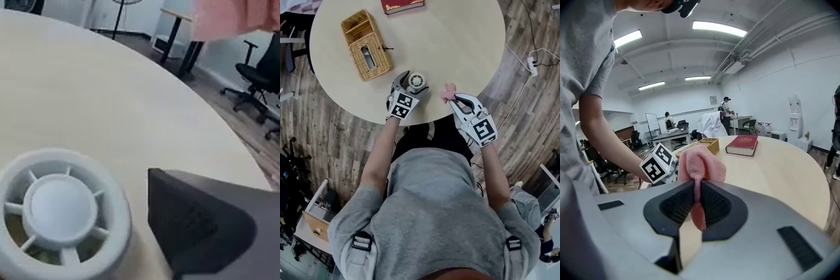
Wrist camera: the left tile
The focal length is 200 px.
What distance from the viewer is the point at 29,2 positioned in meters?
1.206

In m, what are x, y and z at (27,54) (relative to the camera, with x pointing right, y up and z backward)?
(-0.173, 0.132, -0.263)

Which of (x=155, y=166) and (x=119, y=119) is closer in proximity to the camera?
(x=155, y=166)

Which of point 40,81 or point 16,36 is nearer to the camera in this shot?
point 40,81

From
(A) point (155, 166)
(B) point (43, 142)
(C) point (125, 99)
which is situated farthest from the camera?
(C) point (125, 99)

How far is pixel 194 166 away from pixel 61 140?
12.9 cm

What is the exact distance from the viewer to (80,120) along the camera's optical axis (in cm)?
19.8

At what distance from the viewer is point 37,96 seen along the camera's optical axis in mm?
197

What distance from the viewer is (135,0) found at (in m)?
2.441

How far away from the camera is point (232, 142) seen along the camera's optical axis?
282 mm

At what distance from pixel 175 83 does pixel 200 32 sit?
24.2 centimetres

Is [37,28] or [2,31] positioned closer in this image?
[2,31]

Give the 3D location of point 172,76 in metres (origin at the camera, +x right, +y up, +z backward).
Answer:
(0.067, 0.118, -0.394)

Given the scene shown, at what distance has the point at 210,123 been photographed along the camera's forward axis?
11.79 inches

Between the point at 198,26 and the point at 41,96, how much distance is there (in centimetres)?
16.8

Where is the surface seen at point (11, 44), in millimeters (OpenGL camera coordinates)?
(-214, 158, -267)

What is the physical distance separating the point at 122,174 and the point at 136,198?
0.075ft

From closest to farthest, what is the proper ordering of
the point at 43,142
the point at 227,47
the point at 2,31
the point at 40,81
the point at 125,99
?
the point at 43,142 < the point at 40,81 < the point at 125,99 < the point at 2,31 < the point at 227,47

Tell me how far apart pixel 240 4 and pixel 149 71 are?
27.3 centimetres

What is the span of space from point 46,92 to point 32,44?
167 millimetres

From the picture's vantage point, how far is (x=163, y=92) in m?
0.322

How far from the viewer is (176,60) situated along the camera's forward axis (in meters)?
3.183

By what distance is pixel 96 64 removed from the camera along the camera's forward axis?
31.8 cm
